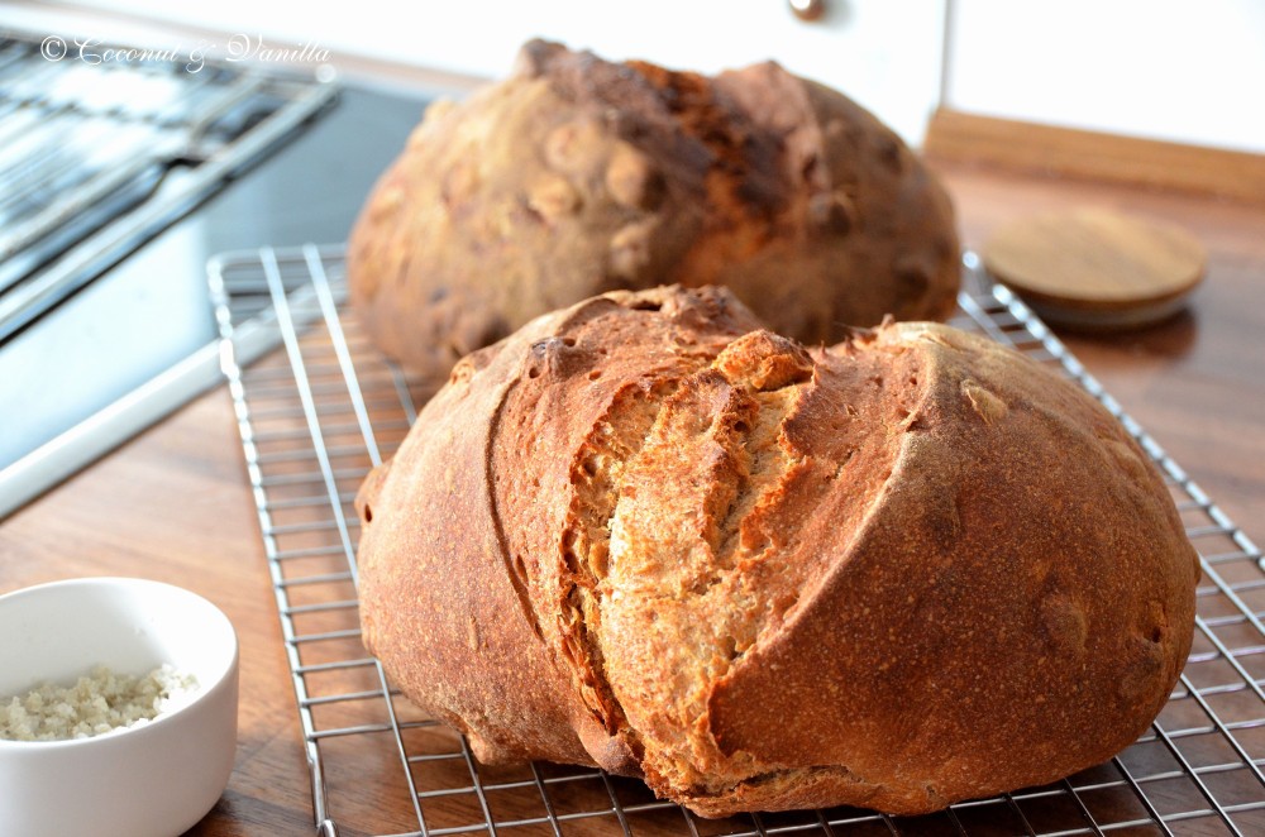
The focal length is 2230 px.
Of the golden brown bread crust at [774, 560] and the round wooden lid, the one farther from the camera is the round wooden lid.
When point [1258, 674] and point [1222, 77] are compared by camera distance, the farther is point [1222, 77].
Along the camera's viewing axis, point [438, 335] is 80 cm out.
